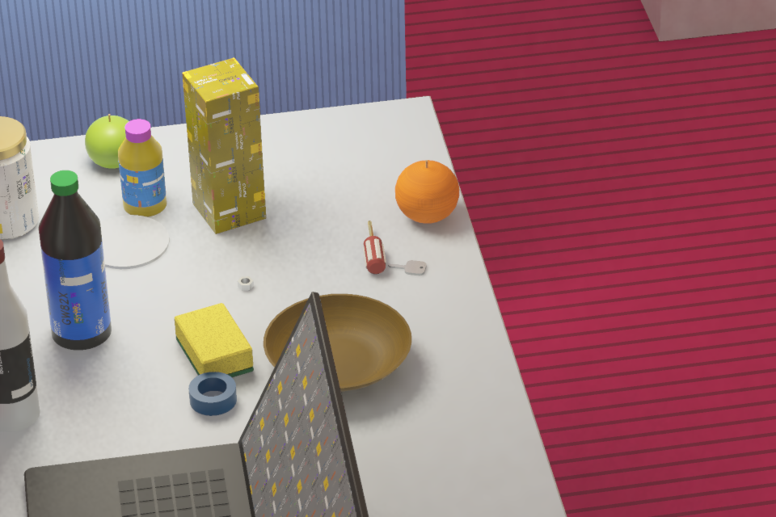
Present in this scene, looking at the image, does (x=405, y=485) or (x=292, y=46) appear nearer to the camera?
(x=405, y=485)

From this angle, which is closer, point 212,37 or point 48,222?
point 48,222

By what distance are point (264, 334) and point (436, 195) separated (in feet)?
0.978

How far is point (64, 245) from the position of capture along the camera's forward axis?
294.1cm

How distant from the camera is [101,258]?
2.983 metres

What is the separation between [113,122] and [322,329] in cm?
65.2

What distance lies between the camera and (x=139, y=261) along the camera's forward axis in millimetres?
3151

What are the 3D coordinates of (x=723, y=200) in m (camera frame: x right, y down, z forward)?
(0.527, -0.091, 4.263)

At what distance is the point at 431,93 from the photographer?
4.516 m

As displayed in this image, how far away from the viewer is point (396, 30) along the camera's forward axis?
143.57 inches

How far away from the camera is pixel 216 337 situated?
2.992 metres

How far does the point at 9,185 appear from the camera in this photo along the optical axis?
314.4 centimetres

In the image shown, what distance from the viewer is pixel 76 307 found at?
2.994 m

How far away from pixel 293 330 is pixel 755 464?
46.01 inches

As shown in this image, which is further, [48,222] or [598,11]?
[598,11]

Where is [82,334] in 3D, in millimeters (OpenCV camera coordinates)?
(-341, 84, 3017)

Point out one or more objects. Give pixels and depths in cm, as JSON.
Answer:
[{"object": "key", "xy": [411, 267], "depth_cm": 313.2}, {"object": "bottle", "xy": [141, 170], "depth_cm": 318.4}]

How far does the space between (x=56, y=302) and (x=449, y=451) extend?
473mm
